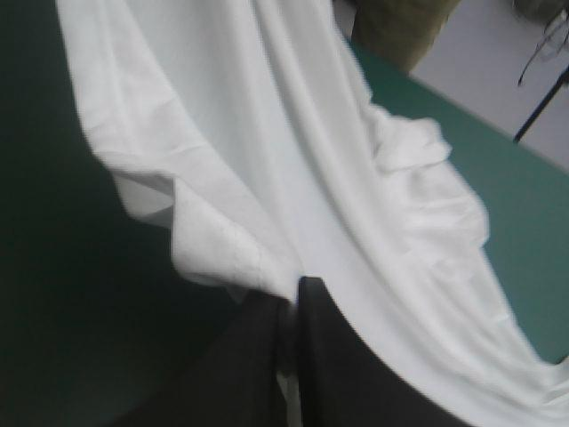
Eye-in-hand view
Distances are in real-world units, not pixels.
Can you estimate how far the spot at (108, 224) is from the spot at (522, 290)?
Looks like 18.1 inches.
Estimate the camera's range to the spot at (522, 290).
Somewhere near 20.2 inches.
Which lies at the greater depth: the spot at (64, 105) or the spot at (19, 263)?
Looks like the spot at (64, 105).
